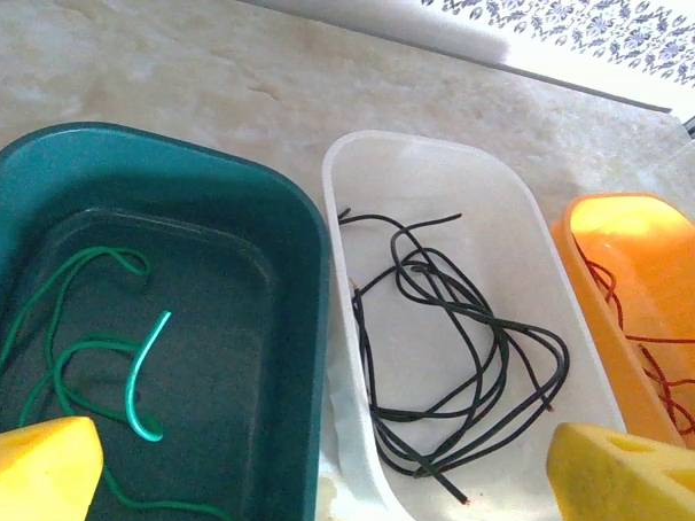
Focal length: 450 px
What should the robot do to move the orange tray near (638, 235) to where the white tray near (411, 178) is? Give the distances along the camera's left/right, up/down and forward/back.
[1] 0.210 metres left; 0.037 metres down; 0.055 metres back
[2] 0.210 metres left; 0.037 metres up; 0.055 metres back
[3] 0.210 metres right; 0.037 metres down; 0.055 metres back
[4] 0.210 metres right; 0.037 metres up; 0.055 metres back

2

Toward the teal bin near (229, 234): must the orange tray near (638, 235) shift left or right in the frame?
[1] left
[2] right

1

